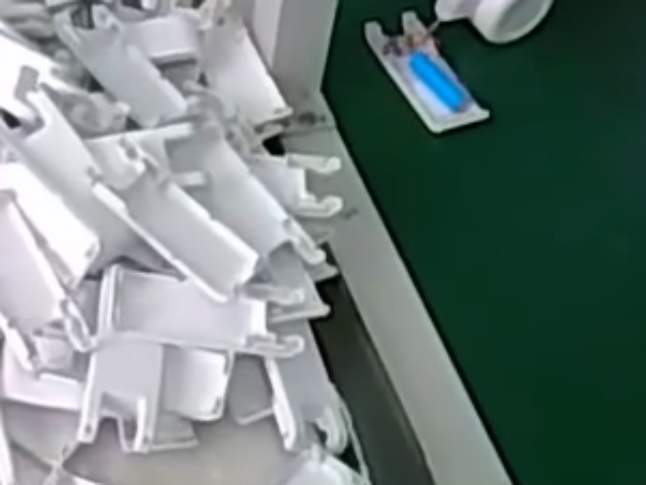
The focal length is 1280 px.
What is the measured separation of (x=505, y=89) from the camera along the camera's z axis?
0.885 m

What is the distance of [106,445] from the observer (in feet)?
2.181

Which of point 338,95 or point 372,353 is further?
point 338,95

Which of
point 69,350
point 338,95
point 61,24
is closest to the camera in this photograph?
point 69,350

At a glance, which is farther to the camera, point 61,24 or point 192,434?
point 61,24

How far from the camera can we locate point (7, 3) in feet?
2.500

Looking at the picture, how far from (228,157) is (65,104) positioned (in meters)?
0.098

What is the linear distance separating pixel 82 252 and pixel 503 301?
0.892ft

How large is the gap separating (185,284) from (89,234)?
0.058m

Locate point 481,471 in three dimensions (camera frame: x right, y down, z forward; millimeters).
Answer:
(86, 124, 704)

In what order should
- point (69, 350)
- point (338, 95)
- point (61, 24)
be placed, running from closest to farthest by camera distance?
point (69, 350), point (61, 24), point (338, 95)

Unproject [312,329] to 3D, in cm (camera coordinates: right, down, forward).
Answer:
(-0.6, 4.7, 69.5)

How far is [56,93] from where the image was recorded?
27.85 inches

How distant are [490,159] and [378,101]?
83 mm

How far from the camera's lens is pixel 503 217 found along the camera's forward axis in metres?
0.820

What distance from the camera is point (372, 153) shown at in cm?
82.7

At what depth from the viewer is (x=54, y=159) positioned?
681 millimetres

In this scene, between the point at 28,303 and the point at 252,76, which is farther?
the point at 252,76

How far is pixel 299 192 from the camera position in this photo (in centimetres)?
74.6

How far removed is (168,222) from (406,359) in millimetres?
161

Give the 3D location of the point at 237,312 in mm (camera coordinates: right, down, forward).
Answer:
(-46, 37, 680)

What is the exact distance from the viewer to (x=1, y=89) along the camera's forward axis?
711mm
